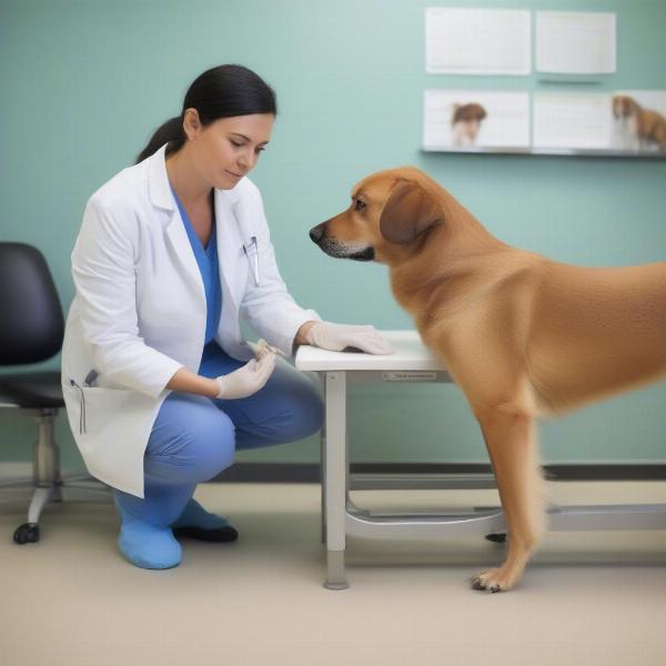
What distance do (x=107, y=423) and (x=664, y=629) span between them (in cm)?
127

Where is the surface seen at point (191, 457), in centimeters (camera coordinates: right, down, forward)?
(-32, 28, 210)

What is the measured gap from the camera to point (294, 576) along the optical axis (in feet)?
6.96

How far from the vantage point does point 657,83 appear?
2.89m

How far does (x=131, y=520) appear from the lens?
226cm

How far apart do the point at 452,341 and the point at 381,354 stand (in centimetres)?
17

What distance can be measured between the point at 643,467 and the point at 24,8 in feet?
7.99

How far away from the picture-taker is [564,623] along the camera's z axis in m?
1.83

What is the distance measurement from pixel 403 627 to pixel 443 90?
66.9 inches

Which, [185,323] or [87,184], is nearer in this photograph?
[185,323]

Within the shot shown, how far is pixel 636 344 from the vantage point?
6.47 feet

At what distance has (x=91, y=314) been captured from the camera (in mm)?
2059

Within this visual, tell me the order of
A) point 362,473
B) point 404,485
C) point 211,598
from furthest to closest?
1. point 362,473
2. point 404,485
3. point 211,598

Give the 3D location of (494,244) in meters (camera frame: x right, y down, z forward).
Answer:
(0.36, -0.20, 2.05)

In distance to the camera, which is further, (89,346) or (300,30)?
(300,30)

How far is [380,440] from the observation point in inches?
118

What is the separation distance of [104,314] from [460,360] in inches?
31.0

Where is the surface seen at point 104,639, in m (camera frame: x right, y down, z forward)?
(-0.43, 0.58, 1.74)

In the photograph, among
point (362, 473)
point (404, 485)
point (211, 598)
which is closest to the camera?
point (211, 598)

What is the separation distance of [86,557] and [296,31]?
5.47 feet

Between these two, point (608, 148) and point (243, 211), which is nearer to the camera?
point (243, 211)

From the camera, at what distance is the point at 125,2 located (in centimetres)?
282

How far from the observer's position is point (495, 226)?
9.66 feet
